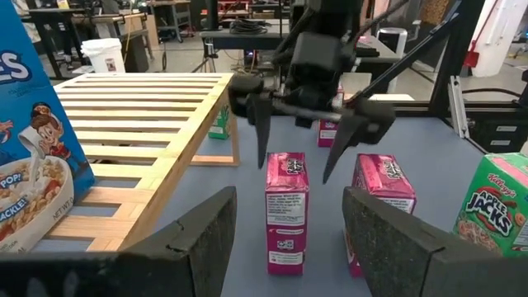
[request] Quick one: is the pink Raisin Bran box located at x=286, y=176 farther from the lens than the blue cereal box located at x=46, y=174, or closer?
[reply] Farther
[request] If the robot picked up the green cereal box located at x=490, y=225, which way would it have to carry it in the image to reach the pink Raisin Bran box located at x=286, y=176, down or up?
[reply] Up
[request] Horizontal direction for moving the blue cereal box located at x=46, y=174 to the green cereal box located at x=490, y=225? (left/right)
[reply] Right
